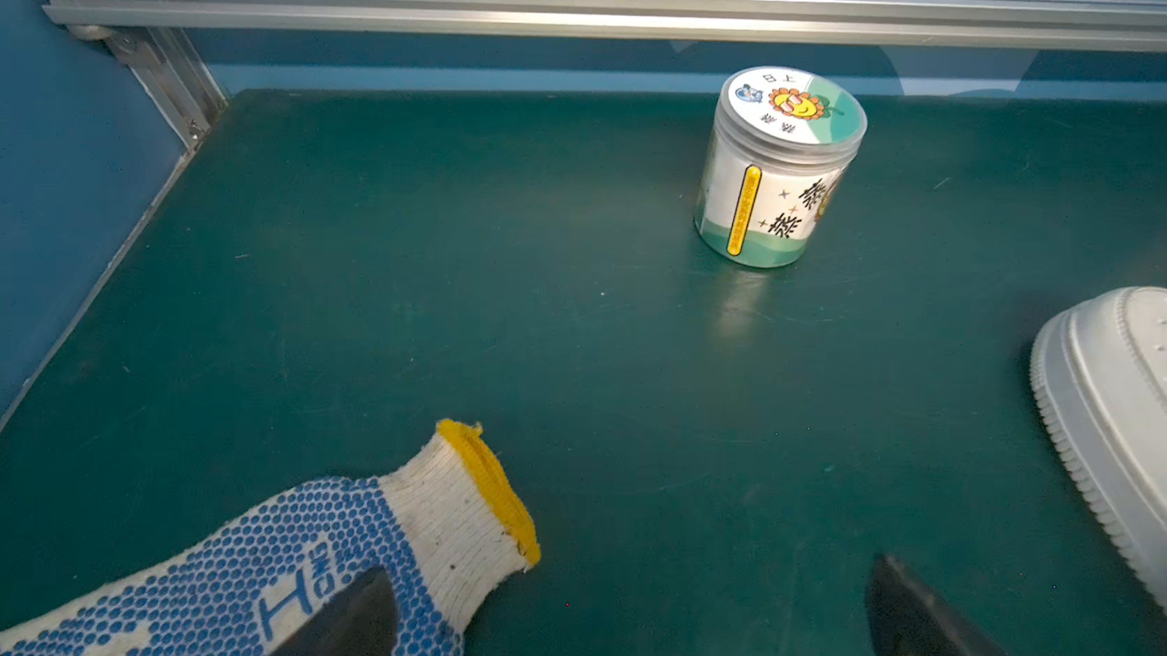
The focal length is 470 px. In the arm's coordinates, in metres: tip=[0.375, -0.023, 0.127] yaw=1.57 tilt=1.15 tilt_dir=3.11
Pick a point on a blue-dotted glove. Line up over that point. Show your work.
Blue-dotted glove: pixel (271, 572)
Where the gripper would land: (602, 634)
Error right in the image ≈ -0.133 m
Error up in the image ≈ 0.019 m
Image right, in the arm's axes = (cos(yaw), sin(yaw)) = (cos(1.57), sin(1.57)) = (0.001, 1.000)
Image up, in the arm's axes = (-sin(yaw), cos(yaw)) = (-1.000, 0.001)
Move = error right × image right + error up × image up = -0.133 × (0.001, 1.000) + 0.019 × (-1.000, 0.001) = (-0.019, -0.133) m
Goal = tip + move = (0.375, -0.023) + (-0.019, -0.133) = (0.356, -0.156) m
Distance to move = √((-0.019)² + (-0.133)²) = 0.134 m
Lined up to begin with (within 0.02 m)? 0.134 ≥ 0.02, so no
